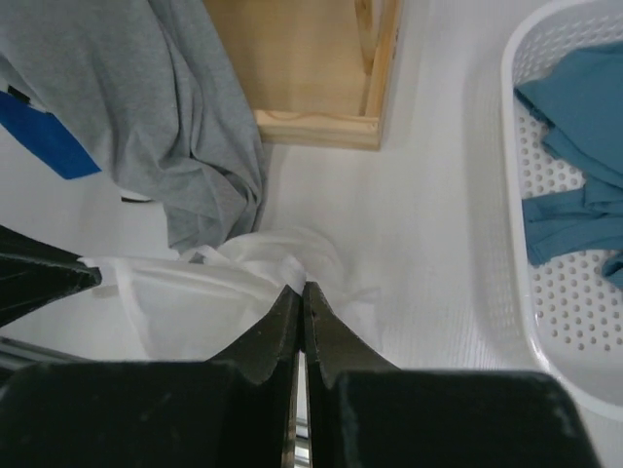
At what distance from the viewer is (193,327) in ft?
0.826

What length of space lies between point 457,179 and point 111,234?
0.433 meters

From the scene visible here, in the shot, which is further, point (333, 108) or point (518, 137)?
point (333, 108)

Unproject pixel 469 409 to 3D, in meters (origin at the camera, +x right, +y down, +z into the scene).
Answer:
(0.013, 0.015, 0.032)

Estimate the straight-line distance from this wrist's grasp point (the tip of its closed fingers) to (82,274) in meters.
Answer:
0.164

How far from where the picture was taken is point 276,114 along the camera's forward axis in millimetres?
416

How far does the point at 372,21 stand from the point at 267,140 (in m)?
0.175

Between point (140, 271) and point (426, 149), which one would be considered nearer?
point (140, 271)

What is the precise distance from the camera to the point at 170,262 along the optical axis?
249 millimetres

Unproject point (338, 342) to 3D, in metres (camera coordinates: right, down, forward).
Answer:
(0.006, 0.024, 0.088)

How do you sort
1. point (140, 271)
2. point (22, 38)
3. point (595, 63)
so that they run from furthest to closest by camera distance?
point (595, 63) > point (22, 38) > point (140, 271)

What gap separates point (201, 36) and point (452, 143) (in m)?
0.293

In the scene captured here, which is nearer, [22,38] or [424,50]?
[22,38]

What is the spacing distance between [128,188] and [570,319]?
468 mm

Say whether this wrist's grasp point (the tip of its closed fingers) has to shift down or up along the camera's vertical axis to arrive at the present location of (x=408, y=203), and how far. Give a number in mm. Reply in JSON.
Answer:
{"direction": "up", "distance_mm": 57}

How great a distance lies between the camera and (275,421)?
2.11 inches

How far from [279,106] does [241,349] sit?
1.414 feet

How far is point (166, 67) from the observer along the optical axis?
15.11 inches

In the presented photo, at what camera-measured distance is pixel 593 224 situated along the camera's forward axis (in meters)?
0.357

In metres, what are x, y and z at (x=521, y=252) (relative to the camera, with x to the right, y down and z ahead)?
(0.169, 0.012, 0.305)

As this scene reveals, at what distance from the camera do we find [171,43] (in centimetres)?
38.2

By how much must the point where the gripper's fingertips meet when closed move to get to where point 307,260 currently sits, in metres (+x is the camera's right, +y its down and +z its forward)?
(-0.001, 0.004, 0.243)

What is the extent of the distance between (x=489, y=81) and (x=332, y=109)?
0.178 m

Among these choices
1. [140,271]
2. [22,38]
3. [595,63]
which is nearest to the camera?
[140,271]

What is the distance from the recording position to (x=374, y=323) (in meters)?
0.404

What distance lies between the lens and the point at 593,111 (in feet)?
1.199

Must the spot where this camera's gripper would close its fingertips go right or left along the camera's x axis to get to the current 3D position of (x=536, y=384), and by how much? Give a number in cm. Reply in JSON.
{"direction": "right", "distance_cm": 2.4}
